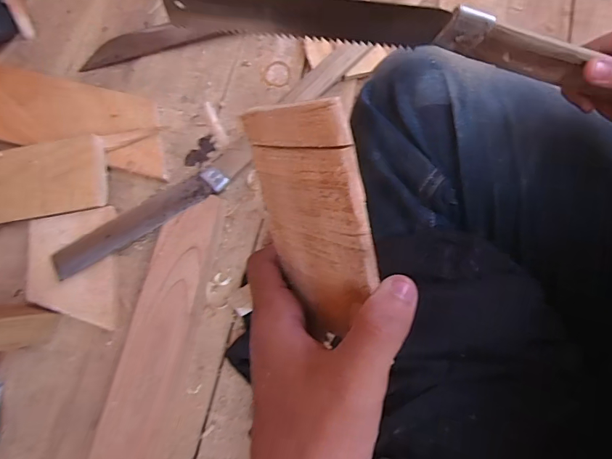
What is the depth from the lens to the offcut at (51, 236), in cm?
45.7
